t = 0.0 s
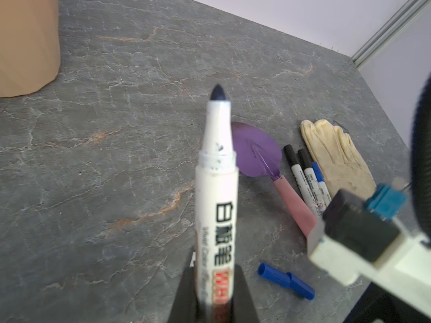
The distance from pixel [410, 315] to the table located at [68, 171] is 298 millimetres.
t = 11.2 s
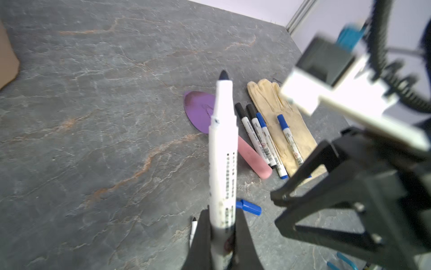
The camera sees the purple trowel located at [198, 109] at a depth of 271 millimetres.
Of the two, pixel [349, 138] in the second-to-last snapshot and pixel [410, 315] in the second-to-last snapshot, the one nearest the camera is pixel [410, 315] in the second-to-last snapshot.
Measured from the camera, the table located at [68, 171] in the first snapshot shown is 207 millimetres away.
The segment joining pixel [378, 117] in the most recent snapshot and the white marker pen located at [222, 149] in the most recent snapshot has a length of 110 millimetres.
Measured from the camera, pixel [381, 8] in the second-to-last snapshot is 591 millimetres away.
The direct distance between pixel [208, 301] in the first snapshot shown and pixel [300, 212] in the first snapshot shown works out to 234 millimetres.
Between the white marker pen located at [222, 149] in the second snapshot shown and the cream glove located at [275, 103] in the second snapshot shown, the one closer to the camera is the white marker pen.
